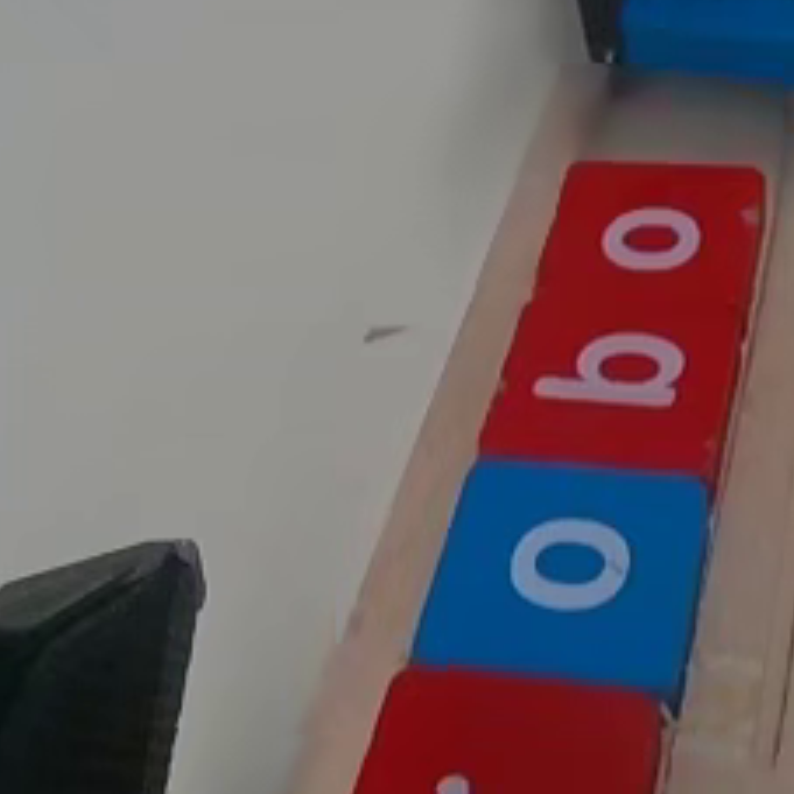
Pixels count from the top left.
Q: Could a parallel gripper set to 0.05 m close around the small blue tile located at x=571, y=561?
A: yes
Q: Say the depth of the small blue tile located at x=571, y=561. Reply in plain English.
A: The small blue tile located at x=571, y=561 appears at a camera distance of 0.159 m.
